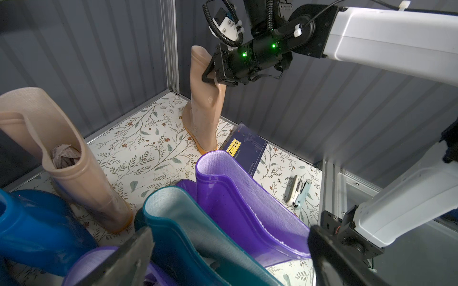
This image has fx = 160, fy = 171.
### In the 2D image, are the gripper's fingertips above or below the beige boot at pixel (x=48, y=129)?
Below.

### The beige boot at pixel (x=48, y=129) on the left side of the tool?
Yes.

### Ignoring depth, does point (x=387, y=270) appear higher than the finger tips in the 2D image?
No.

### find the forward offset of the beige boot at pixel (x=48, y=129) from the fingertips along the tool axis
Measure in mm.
134 mm.

